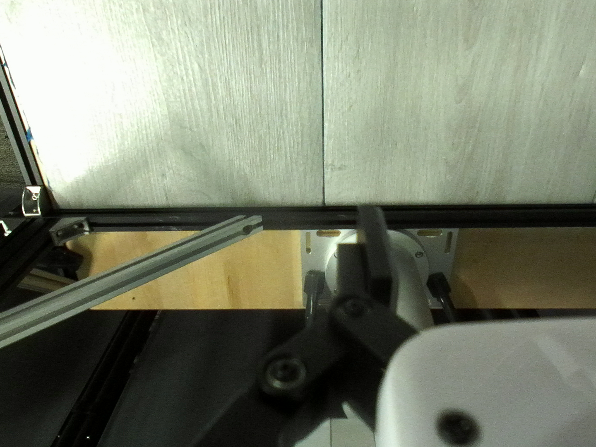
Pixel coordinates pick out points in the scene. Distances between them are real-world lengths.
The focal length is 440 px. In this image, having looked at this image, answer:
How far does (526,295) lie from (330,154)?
0.322 metres

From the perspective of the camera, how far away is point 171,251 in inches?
17.56

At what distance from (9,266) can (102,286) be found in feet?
0.365

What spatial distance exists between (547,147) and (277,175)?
29.1 centimetres

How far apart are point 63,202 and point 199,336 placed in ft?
1.487

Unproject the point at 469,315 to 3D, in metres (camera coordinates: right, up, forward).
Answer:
(0.232, -0.124, 0.592)

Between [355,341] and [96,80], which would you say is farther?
[96,80]

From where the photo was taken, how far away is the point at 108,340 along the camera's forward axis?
88.5cm

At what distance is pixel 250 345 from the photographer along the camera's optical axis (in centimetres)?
85.9

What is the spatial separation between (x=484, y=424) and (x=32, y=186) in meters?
0.557

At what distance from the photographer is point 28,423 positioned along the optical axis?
2.460 ft

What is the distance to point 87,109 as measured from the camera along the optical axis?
0.466m

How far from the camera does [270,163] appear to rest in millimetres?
486

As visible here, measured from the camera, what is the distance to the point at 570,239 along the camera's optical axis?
51.4 cm

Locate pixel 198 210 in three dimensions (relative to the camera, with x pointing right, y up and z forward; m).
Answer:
(-0.113, 0.015, 0.520)

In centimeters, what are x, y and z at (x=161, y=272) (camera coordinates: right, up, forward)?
(-13.1, -4.7, 44.0)

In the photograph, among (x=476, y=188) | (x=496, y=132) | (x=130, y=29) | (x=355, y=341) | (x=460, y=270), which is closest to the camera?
(x=355, y=341)

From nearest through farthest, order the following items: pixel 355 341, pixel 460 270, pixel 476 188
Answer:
pixel 355 341
pixel 476 188
pixel 460 270

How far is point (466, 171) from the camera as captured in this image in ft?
1.567

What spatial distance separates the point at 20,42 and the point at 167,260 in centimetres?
24.6

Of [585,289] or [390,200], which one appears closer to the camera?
[390,200]

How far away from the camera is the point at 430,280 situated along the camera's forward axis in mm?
547

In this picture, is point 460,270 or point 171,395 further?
point 171,395
